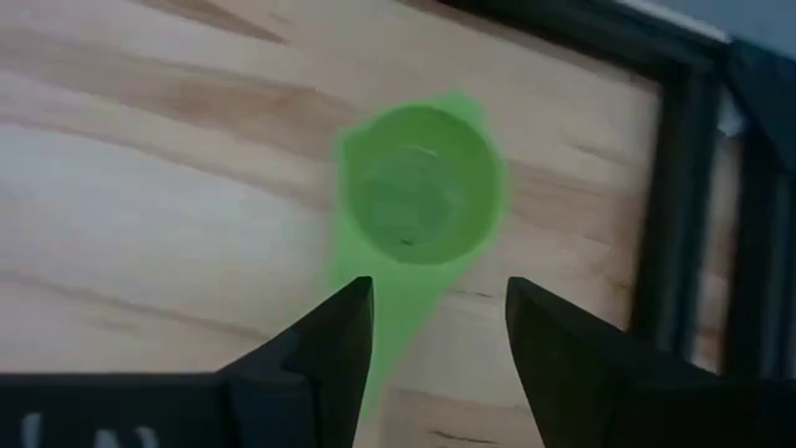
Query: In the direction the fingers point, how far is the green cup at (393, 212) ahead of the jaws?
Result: That'd be 3.0 in.
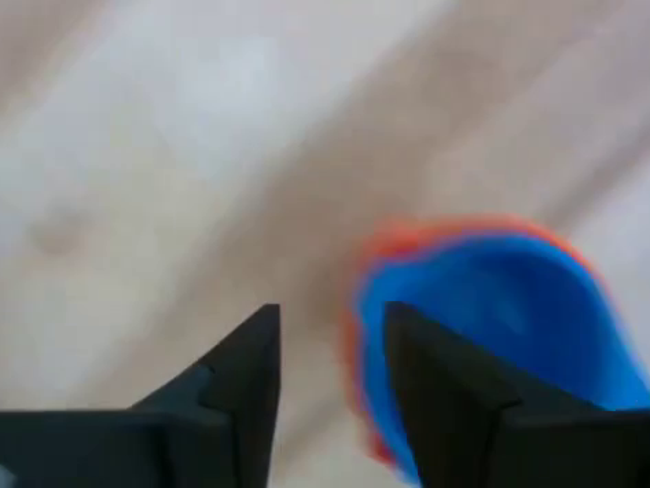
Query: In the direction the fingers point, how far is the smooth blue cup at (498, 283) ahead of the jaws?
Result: That'd be 2.2 in.
